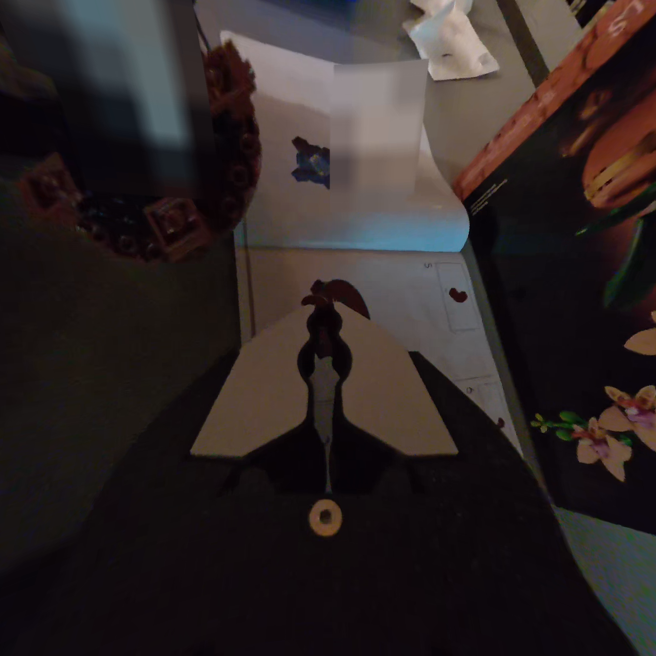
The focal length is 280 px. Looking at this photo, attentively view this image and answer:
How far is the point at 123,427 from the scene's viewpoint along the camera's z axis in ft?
0.42

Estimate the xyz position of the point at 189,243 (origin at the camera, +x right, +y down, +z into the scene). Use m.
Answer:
(-0.045, -0.027, 0.089)

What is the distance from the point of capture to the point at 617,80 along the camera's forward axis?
0.14m

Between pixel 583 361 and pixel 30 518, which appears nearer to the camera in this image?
pixel 30 518

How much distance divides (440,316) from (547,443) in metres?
0.11

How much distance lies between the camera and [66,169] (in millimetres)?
92

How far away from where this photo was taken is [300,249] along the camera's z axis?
7.21 inches

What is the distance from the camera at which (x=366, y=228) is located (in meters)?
0.20

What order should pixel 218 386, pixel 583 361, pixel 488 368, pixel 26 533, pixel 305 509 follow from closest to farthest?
pixel 305 509
pixel 218 386
pixel 26 533
pixel 583 361
pixel 488 368

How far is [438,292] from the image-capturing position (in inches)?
8.13

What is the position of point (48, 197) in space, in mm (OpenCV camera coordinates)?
(-94, -44, 93)

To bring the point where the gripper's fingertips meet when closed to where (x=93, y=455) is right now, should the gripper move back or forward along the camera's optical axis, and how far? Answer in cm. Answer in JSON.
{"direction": "back", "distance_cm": 2.1}

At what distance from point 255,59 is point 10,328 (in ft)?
0.83

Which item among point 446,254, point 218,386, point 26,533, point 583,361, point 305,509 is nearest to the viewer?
point 305,509

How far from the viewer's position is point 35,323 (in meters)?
0.13

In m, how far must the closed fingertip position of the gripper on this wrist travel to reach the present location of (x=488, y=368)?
0.14

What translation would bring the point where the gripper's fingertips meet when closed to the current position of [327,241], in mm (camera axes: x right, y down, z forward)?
(1, -50, 46)

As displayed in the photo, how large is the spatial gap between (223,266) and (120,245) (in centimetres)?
6.7

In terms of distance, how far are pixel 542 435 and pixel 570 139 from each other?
0.18m

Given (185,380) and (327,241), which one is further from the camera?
(327,241)

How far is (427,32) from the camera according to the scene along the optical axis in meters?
0.28

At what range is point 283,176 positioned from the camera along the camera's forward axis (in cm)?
19.2

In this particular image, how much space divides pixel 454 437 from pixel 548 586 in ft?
0.09

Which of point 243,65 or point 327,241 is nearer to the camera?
point 243,65

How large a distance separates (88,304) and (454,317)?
0.736ft

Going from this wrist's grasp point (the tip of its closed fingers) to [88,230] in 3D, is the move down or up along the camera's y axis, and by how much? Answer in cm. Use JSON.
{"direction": "up", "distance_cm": 2.5}

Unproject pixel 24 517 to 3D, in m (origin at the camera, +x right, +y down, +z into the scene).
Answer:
(-0.121, 0.076, 0.110)
